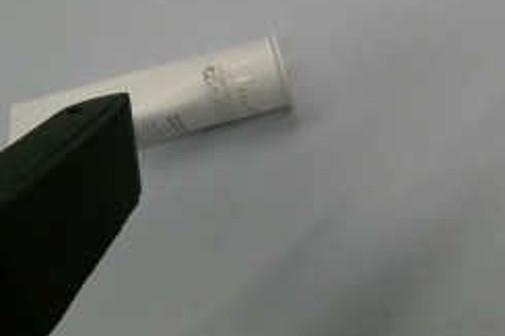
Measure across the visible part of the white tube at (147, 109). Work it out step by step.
Physical span ≈ 2.3 cm
Edges: (138, 73), (156, 140)
Apparent span = sqrt((156 - 138)^2 + (140 - 73)^2) = 69 px
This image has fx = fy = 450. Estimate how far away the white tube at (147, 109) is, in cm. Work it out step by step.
Depth = focal length * physical span / apparent span = 450 * 2.3 / 69 = 15.0 cm
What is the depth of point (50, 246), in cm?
6.5
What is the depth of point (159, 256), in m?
0.138
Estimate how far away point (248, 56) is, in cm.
14.2
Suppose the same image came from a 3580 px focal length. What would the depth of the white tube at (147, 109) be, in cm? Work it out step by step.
Depth = focal length * physical span / apparent span = 3580 * 2.3 / 69 = 119.3 cm
